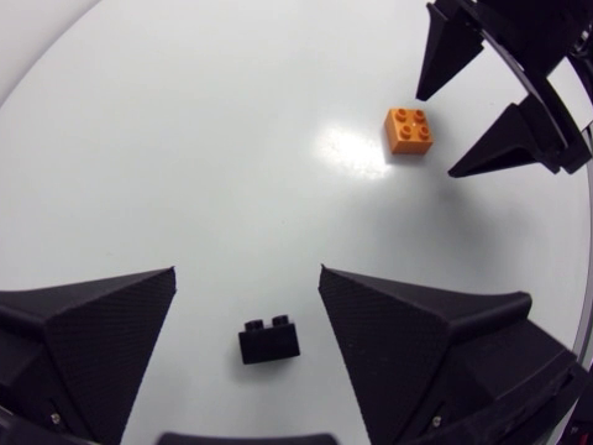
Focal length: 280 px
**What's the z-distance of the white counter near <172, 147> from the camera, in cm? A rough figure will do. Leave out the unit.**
21

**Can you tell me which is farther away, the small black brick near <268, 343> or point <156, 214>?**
point <156, 214>

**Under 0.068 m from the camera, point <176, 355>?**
nope

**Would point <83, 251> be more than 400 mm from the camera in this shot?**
nope

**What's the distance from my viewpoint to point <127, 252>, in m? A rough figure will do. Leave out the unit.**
0.19

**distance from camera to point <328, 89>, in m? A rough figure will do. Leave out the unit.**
0.23

